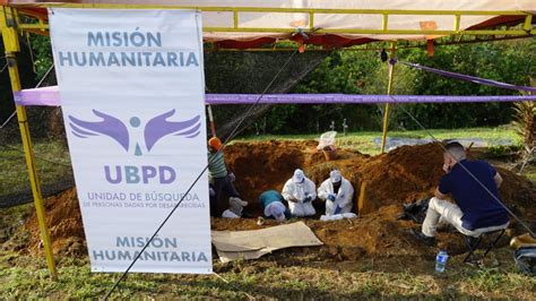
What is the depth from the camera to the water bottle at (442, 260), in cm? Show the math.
Opposite edges: (444, 250), (438, 272)
Real size parallel to the image plane ~ 19.8 cm
Size in pixels = sqrt((444 - 438)**2 + (272 - 250)**2) = 23 px
Focal length ~ 440 px
Distance from the camera = focal length * real size / size in pixels = 440 * 19.8 / 23 = 378.8 cm
